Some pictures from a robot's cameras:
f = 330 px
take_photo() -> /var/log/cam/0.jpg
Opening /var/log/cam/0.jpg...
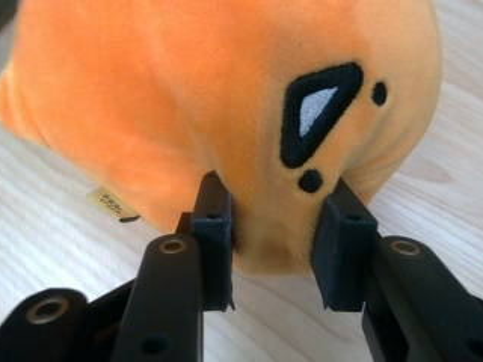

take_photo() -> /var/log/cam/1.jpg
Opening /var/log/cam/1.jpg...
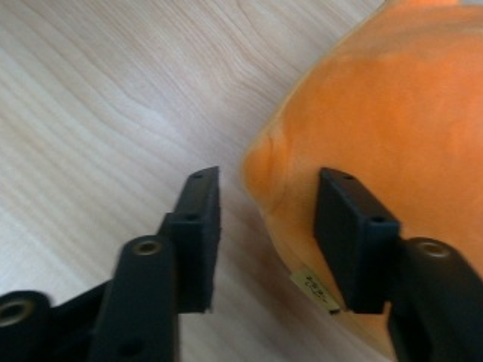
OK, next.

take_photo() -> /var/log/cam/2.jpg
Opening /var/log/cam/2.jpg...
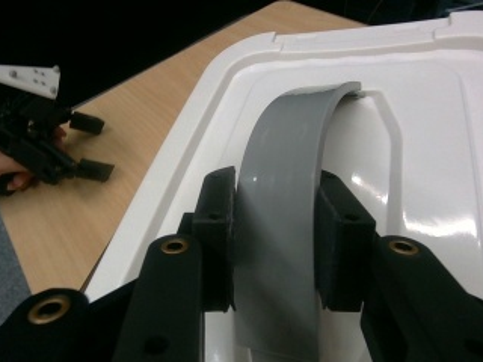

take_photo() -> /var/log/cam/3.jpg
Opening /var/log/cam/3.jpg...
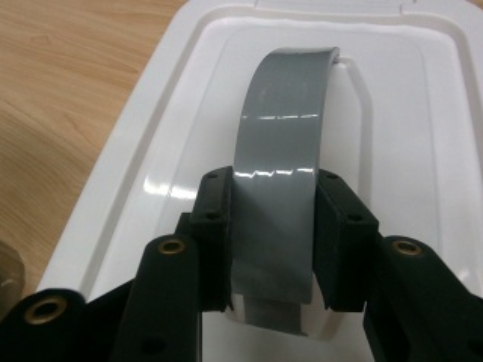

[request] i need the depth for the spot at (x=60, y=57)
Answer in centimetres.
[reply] 26.8 cm.
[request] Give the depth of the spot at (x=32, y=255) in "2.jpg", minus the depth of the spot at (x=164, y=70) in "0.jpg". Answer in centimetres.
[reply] 24.9 cm.
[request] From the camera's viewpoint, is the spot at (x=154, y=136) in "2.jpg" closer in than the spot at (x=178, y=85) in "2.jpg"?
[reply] Yes.
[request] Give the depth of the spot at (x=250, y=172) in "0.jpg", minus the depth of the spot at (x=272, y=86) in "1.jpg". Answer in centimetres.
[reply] -10.4 cm.
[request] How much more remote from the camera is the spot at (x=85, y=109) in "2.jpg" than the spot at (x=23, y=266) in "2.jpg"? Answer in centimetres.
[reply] 16.8 cm.
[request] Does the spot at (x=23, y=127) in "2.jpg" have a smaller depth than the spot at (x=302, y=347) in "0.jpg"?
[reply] No.
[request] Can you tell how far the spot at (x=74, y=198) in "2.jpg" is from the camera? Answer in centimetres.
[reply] 38.6 cm.
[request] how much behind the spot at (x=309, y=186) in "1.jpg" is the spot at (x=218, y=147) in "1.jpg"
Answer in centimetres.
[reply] 5.4 cm.
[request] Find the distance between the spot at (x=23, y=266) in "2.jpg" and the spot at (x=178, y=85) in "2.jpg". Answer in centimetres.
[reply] 32.1 cm.
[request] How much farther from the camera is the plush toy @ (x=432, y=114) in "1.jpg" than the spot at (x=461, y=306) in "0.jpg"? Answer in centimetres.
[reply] 5.4 cm.
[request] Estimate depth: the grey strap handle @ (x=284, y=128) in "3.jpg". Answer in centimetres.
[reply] 12.0 cm.
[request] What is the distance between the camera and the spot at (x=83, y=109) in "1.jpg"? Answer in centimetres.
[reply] 15.4 cm.
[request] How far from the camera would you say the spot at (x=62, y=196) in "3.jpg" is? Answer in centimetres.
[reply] 20.5 cm.
